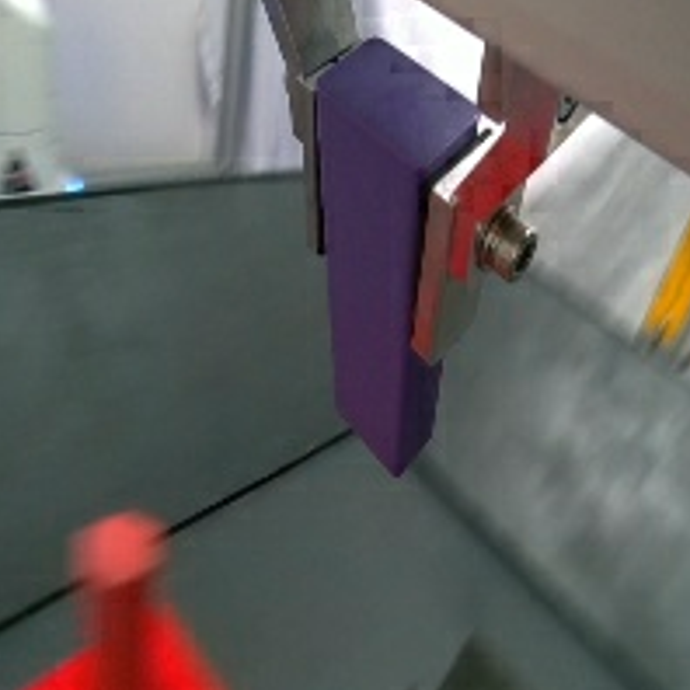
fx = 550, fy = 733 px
The real-world distance between the point at (224,106) and the point at (19,388) is approximately 70.9 centimeters.
Of the point at (392,688) and the point at (399,580), the more distant from the viewpoint is the point at (399,580).
Along the camera's viewing axis, the point at (19,388) is 37.9 centimeters out.
distance from the point at (392,688) to the point at (405,388) is roughly 29.9 centimeters
Relative to the camera, the point at (618,426) sits at a depth of 51.0 centimeters.
The distance from the camera to the point at (224,106) is 99.9 centimeters.
